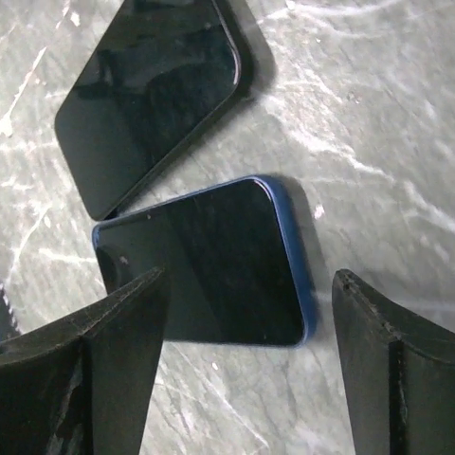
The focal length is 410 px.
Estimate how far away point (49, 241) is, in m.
0.299
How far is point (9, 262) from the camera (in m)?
0.356
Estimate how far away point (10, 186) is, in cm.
32.1
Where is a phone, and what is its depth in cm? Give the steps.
Pixel: (219, 234)
Edge pixels: (184, 196), (224, 343)
Apparent size = sqrt((224 - 184)^2 + (343 - 196)^2) = 152 px
Real size: about 7.0 cm
Depth = focal length * real size / apparent size = 410 * 7.0 / 152 = 18.9 cm
